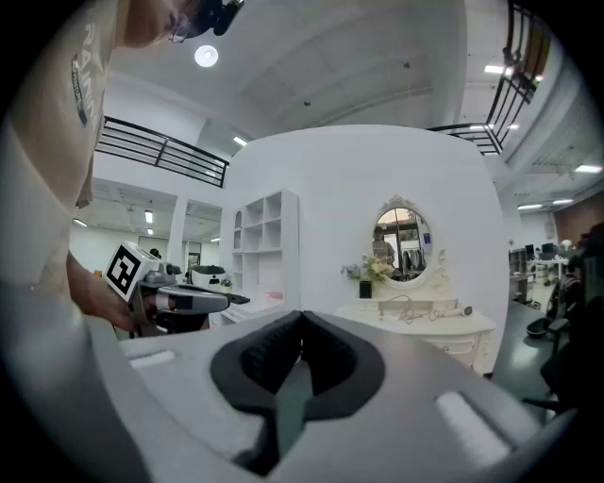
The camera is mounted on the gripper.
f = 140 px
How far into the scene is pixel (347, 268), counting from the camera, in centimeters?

Roughly 111.9 centimeters

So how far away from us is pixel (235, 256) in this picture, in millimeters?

Roughly 1894 millimeters

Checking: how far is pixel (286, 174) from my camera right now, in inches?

Roughly 72.2 inches

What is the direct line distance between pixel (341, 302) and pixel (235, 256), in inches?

Roughly 59.0 inches

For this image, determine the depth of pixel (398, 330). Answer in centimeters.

Roughly 58.8 centimeters

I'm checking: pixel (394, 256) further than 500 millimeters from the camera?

Yep

